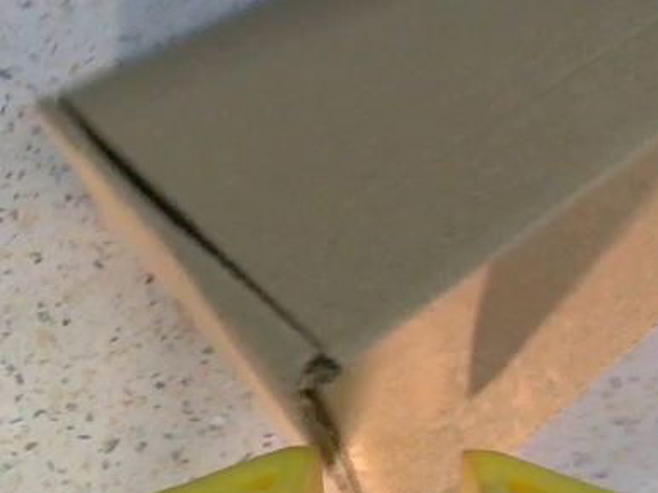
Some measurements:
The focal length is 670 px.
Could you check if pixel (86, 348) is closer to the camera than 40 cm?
Yes

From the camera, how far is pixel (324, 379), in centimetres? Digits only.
8

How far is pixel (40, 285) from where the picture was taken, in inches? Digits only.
8

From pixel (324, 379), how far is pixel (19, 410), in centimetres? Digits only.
14

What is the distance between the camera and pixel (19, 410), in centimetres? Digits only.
19

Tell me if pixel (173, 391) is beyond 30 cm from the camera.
No

